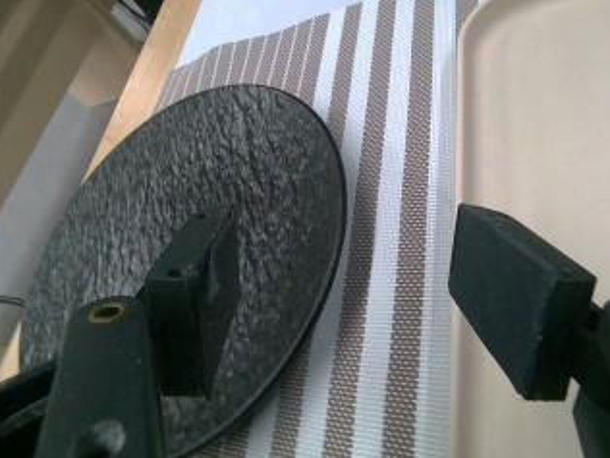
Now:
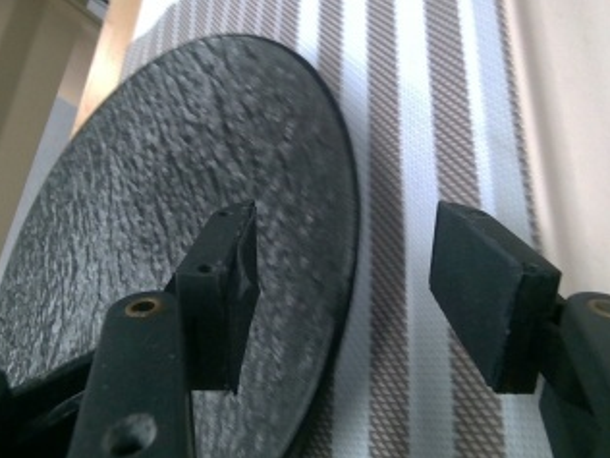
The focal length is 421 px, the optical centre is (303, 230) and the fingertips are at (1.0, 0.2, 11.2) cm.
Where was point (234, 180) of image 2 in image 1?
[254, 195]
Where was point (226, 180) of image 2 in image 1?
[248, 194]
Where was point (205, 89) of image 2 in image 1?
[239, 123]
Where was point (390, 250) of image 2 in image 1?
[362, 258]
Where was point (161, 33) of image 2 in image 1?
[202, 68]
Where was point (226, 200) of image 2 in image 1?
[246, 208]
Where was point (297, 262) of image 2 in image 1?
[297, 258]
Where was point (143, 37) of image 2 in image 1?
[186, 67]
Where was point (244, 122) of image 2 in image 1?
[267, 153]
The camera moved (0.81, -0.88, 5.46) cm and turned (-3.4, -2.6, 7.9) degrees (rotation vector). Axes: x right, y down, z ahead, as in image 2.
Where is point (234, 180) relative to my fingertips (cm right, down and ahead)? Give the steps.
In image 1: (254, 195)
Lens distortion: small
Without the rotation = (254, 195) rotated by (3.4, 2.6, -7.9) degrees = (267, 176)
Parallax in x = 267 - 234 = 33 px
Pixels from centre = 267 - 303 = -36 px
Depth = (focal length * move right - pixels from centre * move ahead) / parallax = (421 * 0.81 - (-36) * 5.46) / 33 = (341.01 - (-196.56)) / 33 = 537.57 / 33 = 16.3 cm
Right of the camera = (x - centre x) * depth / focal length = (234 - 303) * 16.3 / 421 = -2.7 cm
Down from the camera = (y - centre y) * depth / focal length = (180 - 230) * 16.3 / 421 = -1.9 cm
From the fingertips = (right, down, depth) - fingertips = (-2.7, -1.9, 16.3) - (1.0, 0.2, 11.2) = (-3.7, -2.1, 5.1) cm
If I closed now, would that point be between the fingertips? no
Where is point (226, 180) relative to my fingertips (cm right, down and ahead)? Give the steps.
In image 1: (248, 194)
Lens distortion: small
Without the rotation = (248, 194) rotated by (3.4, 2.6, -7.9) degrees = (261, 176)
Parallax in x = 261 - 226 = 35 px
Pixels from centre = 261 - 303 = -42 px
Depth = (focal length * move right - pixels from centre * move ahead) / parallax = (421 * 0.81 - (-42) * 5.46) / 35 = (341.01 - (-229.32)) / 35 = 570.33 / 35 = 16.3 cm
Right of the camera = (x - centre x) * depth / focal length = (226 - 303) * 16.3 / 421 = -3.0 cm
Down from the camera = (y - centre y) * depth / focal length = (180 - 230) * 16.3 / 421 = -1.9 cm
From the fingertips = (right, down, depth) - fingertips = (-3.0, -1.9, 16.3) - (1.0, 0.2, 11.2) = (-4.0, -2.1, 5.1) cm
If I closed now, would that point be between the fingertips? no
